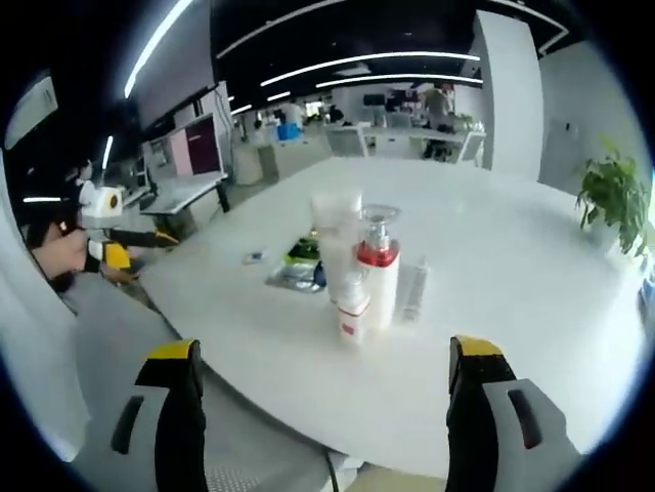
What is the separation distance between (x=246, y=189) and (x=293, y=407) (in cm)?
391.5

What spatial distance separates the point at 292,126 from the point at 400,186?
282.2 centimetres

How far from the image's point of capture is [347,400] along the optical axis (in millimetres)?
199

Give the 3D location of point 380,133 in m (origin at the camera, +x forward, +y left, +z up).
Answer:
(2.255, -0.658, 1.328)

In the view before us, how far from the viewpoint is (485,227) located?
42.9cm

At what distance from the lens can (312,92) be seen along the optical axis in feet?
13.449

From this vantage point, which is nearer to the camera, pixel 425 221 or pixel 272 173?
pixel 425 221

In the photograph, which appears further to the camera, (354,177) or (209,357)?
(354,177)

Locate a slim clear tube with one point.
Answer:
(413, 290)

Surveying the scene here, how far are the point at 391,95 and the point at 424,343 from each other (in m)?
5.022

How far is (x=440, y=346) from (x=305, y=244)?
0.340 metres

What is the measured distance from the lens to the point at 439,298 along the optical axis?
0.967ft

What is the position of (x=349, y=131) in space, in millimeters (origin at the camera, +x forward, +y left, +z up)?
(1883, -243, 1109)

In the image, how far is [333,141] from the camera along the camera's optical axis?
6.836 ft

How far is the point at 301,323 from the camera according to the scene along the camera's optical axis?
0.304 m

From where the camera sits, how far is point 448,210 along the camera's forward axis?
520 mm

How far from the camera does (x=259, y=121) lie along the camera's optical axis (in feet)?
13.771

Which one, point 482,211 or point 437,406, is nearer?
point 437,406
